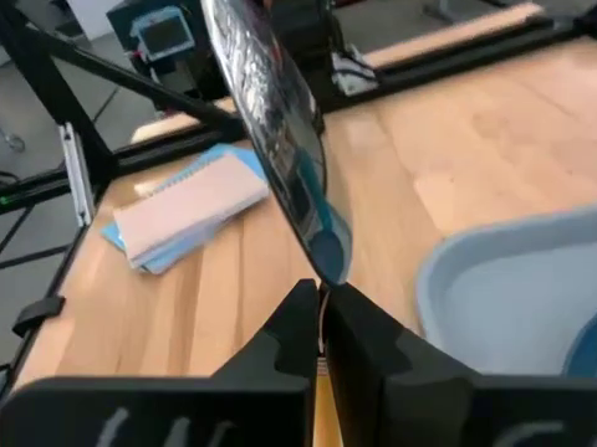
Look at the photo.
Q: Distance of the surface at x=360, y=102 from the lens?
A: 587 mm
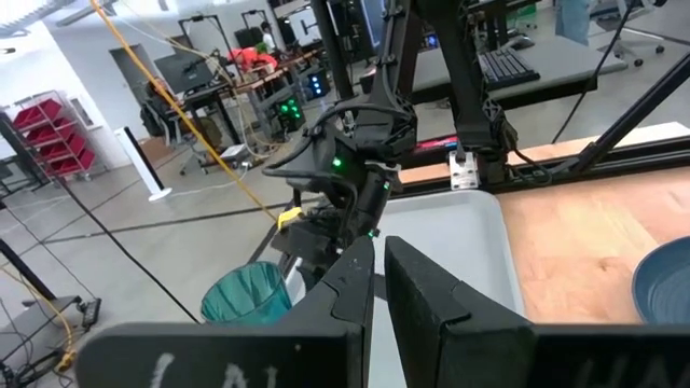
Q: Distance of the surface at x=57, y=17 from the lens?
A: 4883 mm
